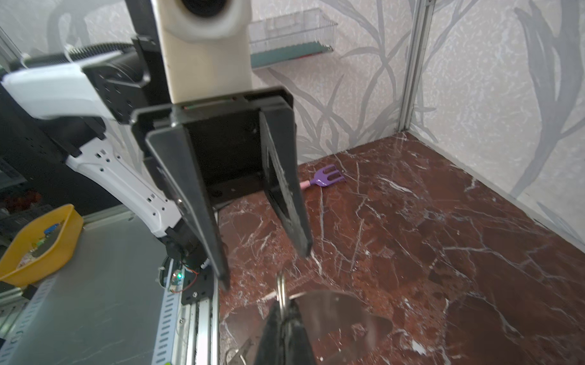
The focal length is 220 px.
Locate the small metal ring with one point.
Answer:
[281, 289]

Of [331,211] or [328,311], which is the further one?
[331,211]

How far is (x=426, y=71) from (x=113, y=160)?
0.859 m

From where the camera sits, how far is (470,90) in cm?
59.9

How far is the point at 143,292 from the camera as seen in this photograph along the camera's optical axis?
0.499 m

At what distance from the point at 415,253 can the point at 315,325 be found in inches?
10.17

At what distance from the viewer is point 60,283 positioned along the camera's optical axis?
0.554m

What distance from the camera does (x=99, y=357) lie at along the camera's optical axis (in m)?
0.410

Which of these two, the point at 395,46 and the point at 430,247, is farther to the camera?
the point at 395,46

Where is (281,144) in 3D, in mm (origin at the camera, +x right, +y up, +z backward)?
(-7, 20, -122)

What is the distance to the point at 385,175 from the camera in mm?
664

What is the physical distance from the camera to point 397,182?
63.6 cm

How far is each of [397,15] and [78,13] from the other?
2.636ft

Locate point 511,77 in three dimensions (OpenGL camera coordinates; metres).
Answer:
(0.479, 0.216, -0.507)

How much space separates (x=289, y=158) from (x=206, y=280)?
47.9 centimetres

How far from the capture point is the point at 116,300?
0.495 meters

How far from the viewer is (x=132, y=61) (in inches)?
7.93

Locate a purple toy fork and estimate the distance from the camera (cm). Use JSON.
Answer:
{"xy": [324, 177], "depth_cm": 67.0}
